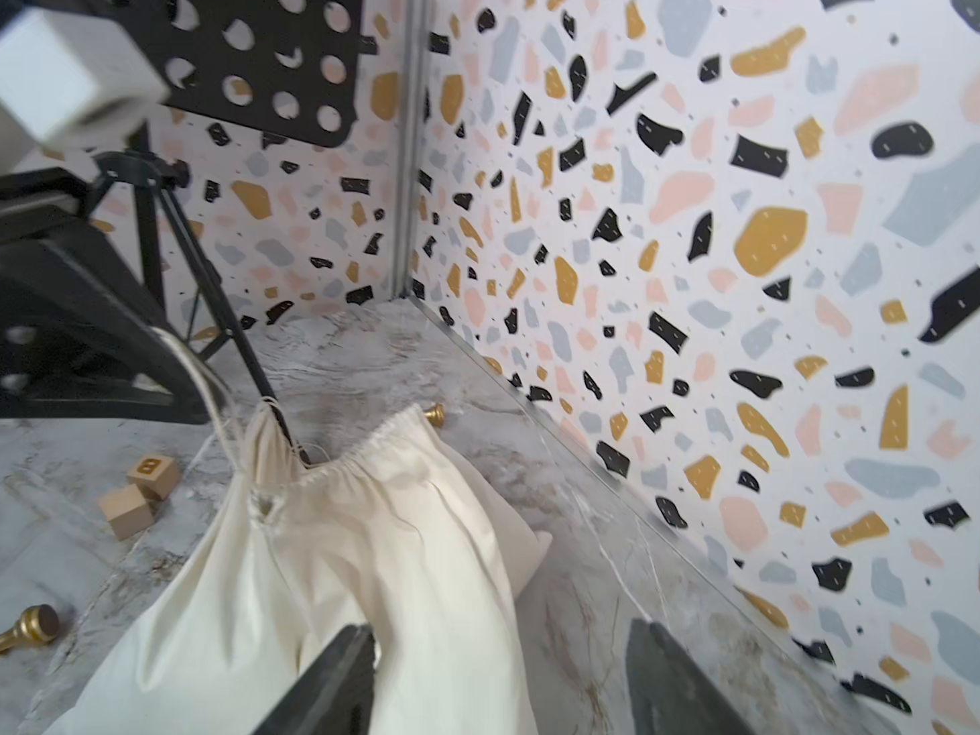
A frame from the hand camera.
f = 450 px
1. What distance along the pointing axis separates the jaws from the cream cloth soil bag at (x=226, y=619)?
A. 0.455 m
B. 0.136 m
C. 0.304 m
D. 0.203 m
B. 0.136 m
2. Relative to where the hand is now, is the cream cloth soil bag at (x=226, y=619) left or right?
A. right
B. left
B. left
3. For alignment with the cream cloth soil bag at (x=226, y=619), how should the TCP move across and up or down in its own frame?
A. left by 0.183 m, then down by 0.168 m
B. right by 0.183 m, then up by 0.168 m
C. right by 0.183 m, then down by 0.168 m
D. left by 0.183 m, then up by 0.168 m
A. left by 0.183 m, then down by 0.168 m
